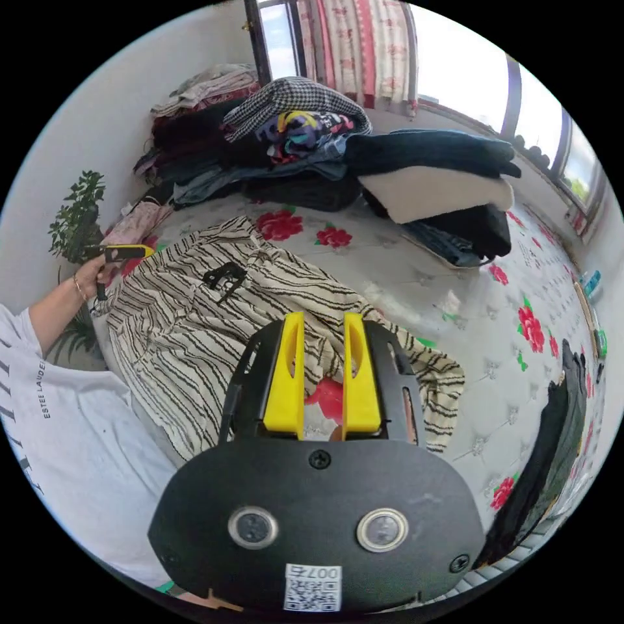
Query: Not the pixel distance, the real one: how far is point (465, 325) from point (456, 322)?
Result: 3.4 cm
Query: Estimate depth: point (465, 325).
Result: 41.5 cm
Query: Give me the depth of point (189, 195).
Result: 77.3 cm
